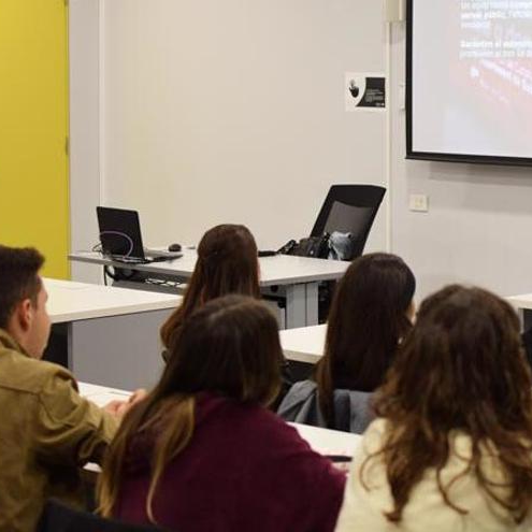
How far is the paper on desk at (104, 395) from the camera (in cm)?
340.2
